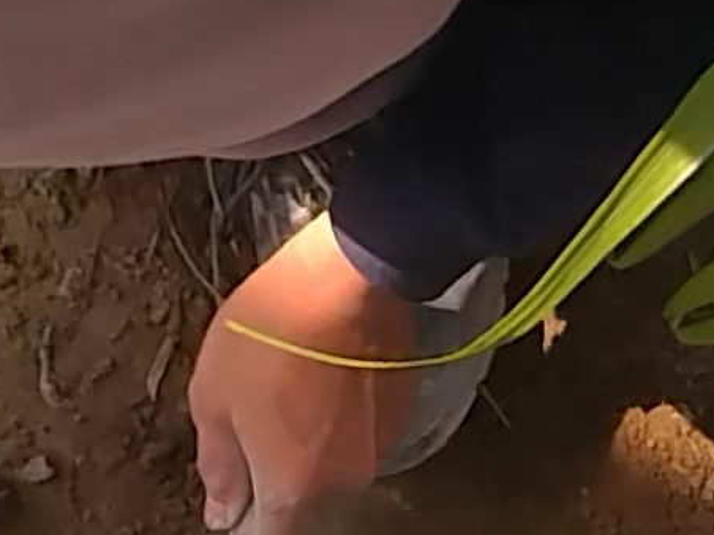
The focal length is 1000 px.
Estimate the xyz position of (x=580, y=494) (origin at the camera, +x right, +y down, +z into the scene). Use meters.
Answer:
(0.117, 0.118, 0.503)

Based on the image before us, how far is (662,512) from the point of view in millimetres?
487

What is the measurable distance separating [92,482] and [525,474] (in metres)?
0.222

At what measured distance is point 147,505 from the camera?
54.5cm

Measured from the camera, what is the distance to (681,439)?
48.3 cm

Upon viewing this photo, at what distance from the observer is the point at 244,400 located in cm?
38.5

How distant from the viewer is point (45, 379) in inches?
22.02

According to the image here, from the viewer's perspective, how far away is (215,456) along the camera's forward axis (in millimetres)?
405

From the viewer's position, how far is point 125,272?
56.5cm

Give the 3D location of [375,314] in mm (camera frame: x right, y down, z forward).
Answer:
(9, 18, 379)

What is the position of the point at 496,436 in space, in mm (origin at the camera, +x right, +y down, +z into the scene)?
(76, 89, 520)

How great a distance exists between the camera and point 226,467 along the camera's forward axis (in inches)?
15.93

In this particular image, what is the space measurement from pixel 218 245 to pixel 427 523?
7.08 inches

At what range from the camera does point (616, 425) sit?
1.640ft
